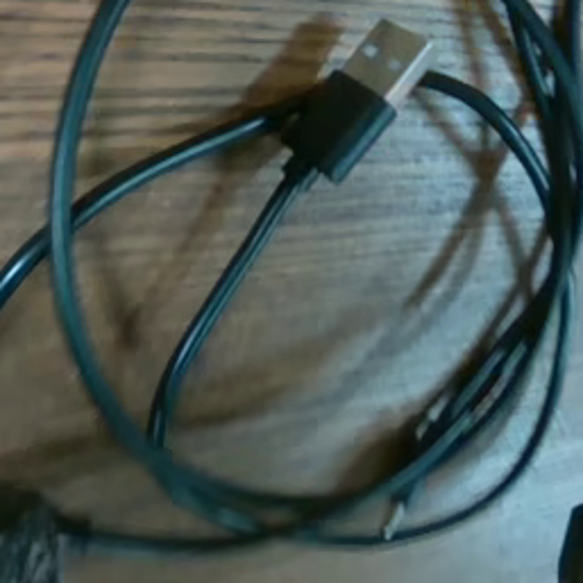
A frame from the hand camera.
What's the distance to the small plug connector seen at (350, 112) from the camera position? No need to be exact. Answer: Estimated at 13 cm.
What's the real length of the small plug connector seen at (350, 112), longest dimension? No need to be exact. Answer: It's 3 cm long.
